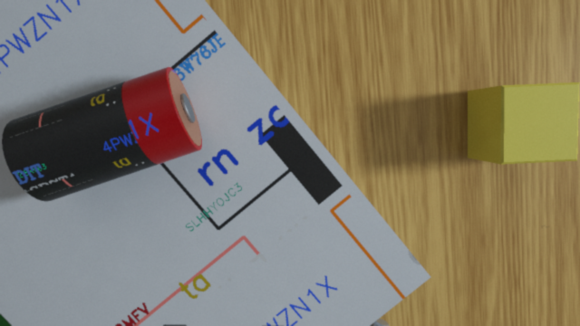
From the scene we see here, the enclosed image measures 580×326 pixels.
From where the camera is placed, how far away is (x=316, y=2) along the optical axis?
0.616 feet

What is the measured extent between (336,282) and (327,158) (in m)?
0.055

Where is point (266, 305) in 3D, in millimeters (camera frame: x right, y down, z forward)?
(-10, 63, 186)

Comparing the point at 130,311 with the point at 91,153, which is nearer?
the point at 91,153

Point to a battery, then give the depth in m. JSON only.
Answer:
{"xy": [101, 136], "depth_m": 0.144}

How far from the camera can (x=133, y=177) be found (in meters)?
0.178

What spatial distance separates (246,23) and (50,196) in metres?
0.106

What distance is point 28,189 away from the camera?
148mm

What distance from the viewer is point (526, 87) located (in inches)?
6.42

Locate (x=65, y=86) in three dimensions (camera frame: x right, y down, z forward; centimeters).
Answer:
(-9.2, -3.2, 17.4)

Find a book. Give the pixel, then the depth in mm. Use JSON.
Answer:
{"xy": [192, 214], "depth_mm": 181}

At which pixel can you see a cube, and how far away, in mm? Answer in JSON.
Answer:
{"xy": [524, 123], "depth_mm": 165}

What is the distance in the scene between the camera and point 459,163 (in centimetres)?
19.7

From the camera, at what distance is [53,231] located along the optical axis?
0.180 meters

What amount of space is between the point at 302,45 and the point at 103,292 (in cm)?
13.9

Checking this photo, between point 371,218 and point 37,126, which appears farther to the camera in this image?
point 371,218

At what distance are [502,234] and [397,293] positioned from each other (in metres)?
0.060

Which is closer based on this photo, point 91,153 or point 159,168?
point 91,153

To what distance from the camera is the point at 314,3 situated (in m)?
0.188

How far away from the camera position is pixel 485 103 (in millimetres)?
177
